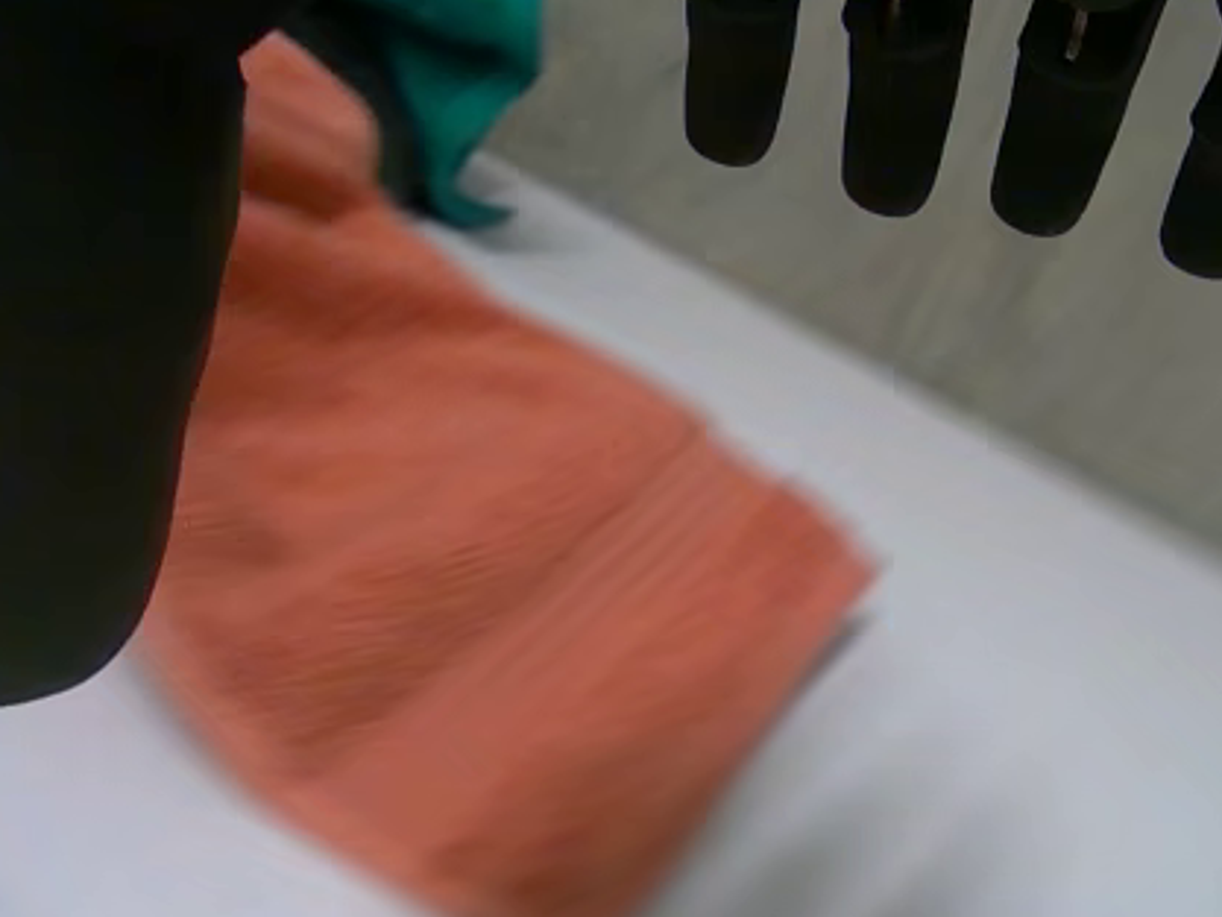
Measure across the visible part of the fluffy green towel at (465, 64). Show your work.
Real span ≈ 7.1 cm
Edges: (400, 92), (540, 32)
Span in pixels = sqrt((540 - 400)^2 + (92 - 32)^2) = 152 px
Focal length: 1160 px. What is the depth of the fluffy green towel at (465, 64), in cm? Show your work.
Distance from the camera = focal length * real span / span in pixels = 1160 * 7.1 / 152 = 54.2 cm
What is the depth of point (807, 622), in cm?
34.9
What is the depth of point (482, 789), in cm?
25.6
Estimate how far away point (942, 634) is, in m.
0.400
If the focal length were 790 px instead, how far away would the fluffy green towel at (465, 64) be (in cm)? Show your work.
Distance from the camera = focal length * real span / span in pixels = 790 * 7.1 / 152 = 36.9 cm
